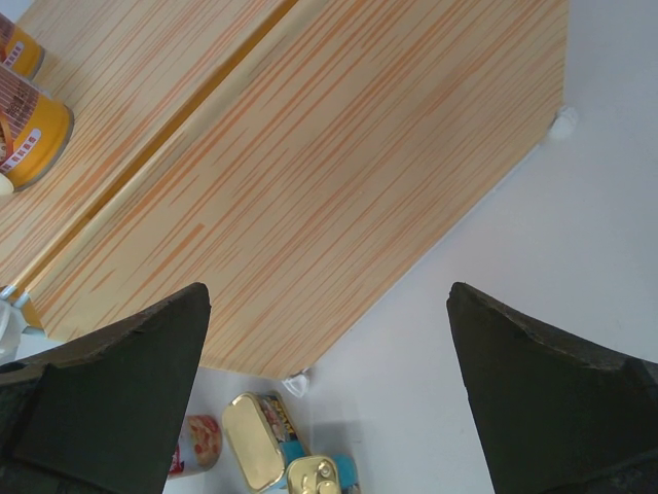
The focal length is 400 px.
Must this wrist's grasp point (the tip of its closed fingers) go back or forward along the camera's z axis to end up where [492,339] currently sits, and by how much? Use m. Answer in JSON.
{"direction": "back", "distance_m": 0.040}

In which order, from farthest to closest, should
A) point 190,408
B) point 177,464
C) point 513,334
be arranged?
point 190,408, point 177,464, point 513,334

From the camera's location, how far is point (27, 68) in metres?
0.293

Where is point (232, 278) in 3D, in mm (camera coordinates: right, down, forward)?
(-69, 22, 279)

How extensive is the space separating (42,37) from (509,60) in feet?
1.220

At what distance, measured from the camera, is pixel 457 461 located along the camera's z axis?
367 mm

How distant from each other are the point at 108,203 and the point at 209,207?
0.052 meters

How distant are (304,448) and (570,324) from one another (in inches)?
11.49

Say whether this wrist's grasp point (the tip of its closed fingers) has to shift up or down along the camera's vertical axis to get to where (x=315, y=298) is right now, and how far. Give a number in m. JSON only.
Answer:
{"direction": "down", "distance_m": 0.030}

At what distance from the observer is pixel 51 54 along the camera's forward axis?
0.965ft

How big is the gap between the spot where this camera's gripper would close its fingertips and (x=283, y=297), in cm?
18.6

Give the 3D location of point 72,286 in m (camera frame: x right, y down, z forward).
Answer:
(-0.137, 0.021, 0.209)

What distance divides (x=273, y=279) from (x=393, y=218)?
11.8 centimetres

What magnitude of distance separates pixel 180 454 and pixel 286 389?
5.09 inches

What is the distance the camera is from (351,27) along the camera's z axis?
0.210 metres

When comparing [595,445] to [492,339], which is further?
[492,339]

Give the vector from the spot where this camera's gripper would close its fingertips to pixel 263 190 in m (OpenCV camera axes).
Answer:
(-0.040, -0.051, 0.096)

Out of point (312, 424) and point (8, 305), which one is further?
point (312, 424)

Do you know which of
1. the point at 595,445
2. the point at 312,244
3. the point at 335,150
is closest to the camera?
the point at 595,445

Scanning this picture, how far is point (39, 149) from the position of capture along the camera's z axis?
0.223m

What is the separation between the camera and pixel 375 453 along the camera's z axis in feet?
1.310

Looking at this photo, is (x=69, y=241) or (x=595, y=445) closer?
(x=595, y=445)

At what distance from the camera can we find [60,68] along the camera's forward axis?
10.87 inches

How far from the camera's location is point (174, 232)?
0.225m

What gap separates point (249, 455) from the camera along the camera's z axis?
403mm

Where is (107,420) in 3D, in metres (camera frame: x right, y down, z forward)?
(-0.046, 0.036, 0.081)

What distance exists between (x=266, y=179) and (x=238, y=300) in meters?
0.102
